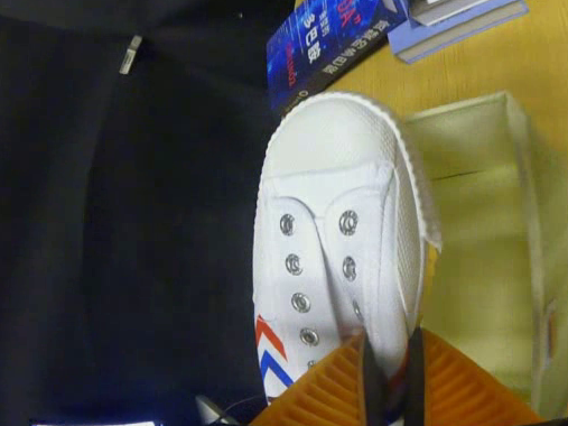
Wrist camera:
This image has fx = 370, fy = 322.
less depth (the spot at pixel (x=557, y=6) vs the dark blue book located at (x=332, y=27)): the spot at pixel (x=557, y=6)
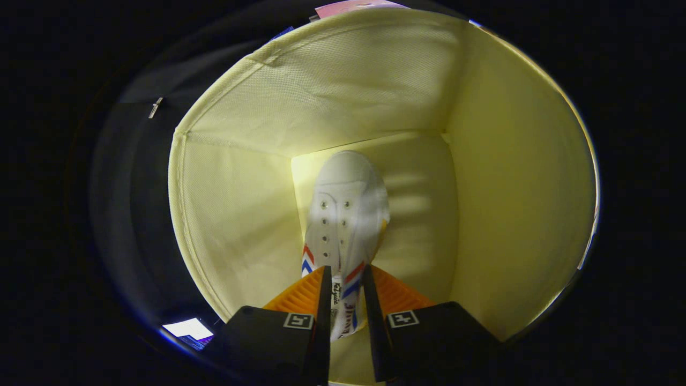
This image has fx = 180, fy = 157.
less depth (the spot at pixel (x=424, y=104) vs the spot at pixel (x=405, y=206)): the spot at pixel (x=424, y=104)
